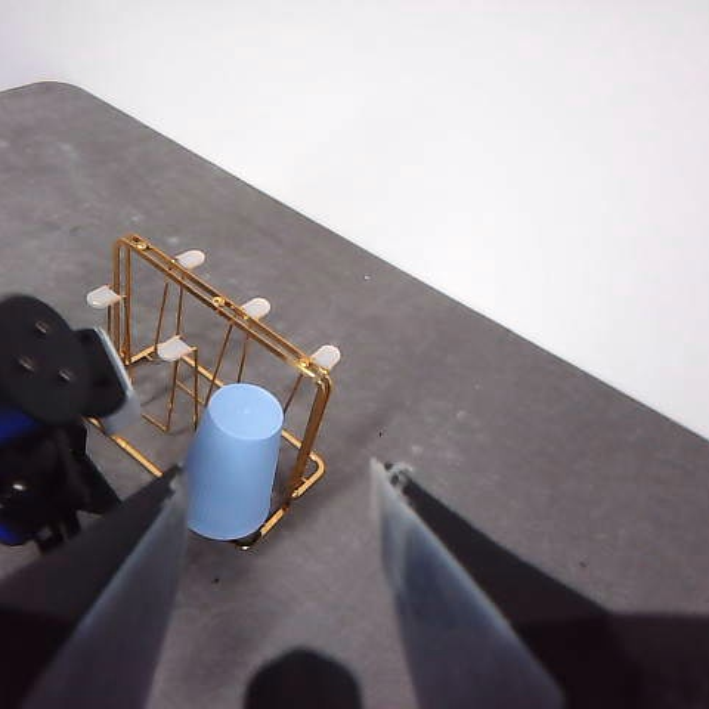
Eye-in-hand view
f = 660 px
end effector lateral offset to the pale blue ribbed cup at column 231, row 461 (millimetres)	44 to the left
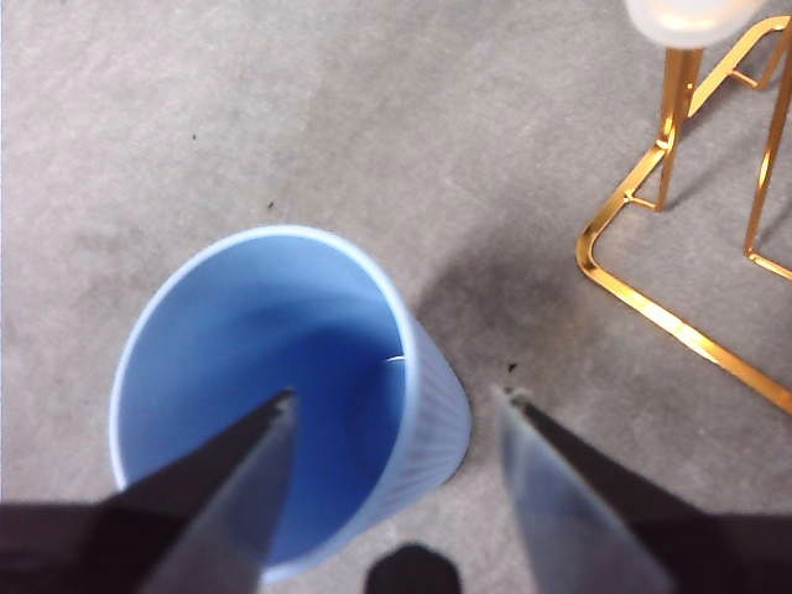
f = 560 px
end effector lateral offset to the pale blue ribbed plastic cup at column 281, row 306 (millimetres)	39 to the left
